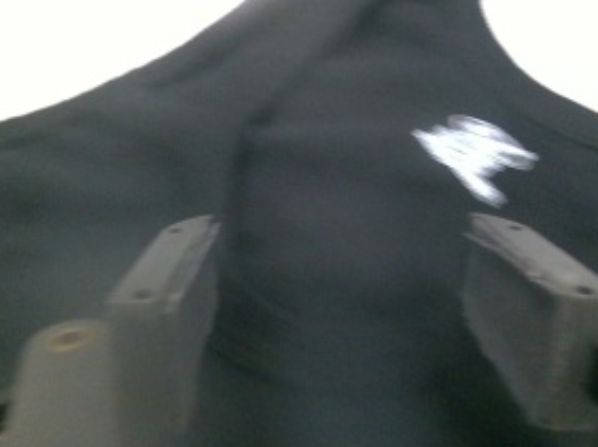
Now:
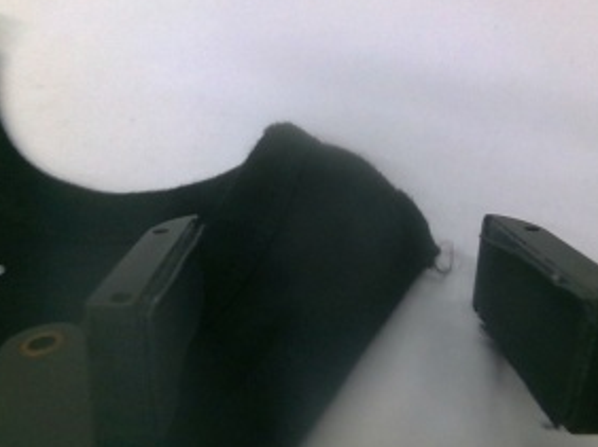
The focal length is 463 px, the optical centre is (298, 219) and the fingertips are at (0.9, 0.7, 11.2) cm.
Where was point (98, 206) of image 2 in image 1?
[596, 122]
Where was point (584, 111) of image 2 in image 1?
out of view
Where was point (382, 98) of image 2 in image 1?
out of view
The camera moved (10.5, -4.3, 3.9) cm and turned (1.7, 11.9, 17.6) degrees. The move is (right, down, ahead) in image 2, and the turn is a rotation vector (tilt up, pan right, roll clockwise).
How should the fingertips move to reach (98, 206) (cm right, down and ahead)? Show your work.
In image 1: (596, 122)
Lens distortion: small
Without the rotation = (596, 122) rotated by (-1.7, -11.9, -17.6) degrees = (439, 81)
Parallax in x = 439 - 98 = 341 px
Pixels from centre = 439 - 298 = 141 px
Depth = (focal length · move right - pixels from centre · move ahead) / parallax = (463 · 10.5 - 141 · 3.9) / 341 = (4861.5 - 549.9) / 341 = 4311.6 / 341 = 12.6 cm
Right of the camera = (x - centre x) · depth / focal length = (98 - 298) · 12.6 / 463 = -5.4 cm
Down from the camera = (y - centre y) · depth / focal length = (206 - 219) · 12.6 / 463 = -0.4 cm
Offset = (right, down, depth) - fingertips = (-5.4, -0.4, 12.6) - (0.9, 0.7, 11.2) = (-6.3, -1.1, 1.4) cm
Between the fingers? no
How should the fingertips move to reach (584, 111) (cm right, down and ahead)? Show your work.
In image 1: out of view, so can't triangulate
Estimated depth ≈ 13.1 cm
Right of the camera = (x - centre x) · depth / focal length = (584 - 298) · 13.1 / 463 = 8.1 cm
Down from the camera = (y - centre y) · depth / focal length = (111 - 219) · 13.1 / 463 = -3.1 cm
Offset = (right, down, depth) - fingertips = (8.1, -3.1, 13.1) - (0.9, 0.7, 11.2) = (7.2, -3.8, 1.9) cm
Between the fingers? no
